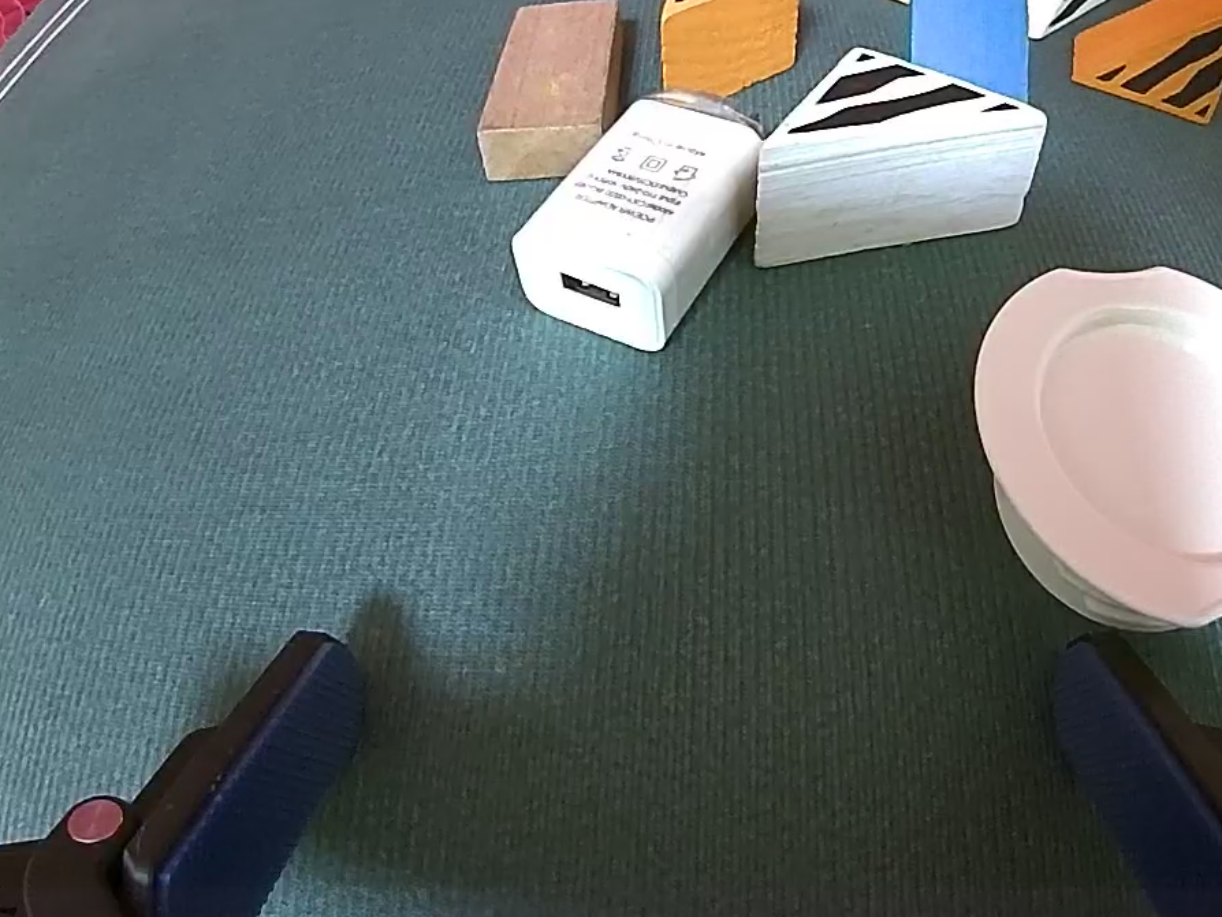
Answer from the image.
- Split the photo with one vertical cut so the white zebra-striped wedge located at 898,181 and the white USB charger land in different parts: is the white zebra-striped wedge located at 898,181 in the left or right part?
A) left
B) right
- B
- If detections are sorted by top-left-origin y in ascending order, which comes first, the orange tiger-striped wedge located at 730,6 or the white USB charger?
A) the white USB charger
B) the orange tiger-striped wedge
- B
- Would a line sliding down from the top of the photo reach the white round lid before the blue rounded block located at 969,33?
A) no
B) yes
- A
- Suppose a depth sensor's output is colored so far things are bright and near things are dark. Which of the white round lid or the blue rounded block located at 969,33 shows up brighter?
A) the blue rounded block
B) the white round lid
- A
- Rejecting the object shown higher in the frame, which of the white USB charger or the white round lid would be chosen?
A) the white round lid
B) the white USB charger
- A
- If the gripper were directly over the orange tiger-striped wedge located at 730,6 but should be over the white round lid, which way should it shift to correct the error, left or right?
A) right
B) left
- A
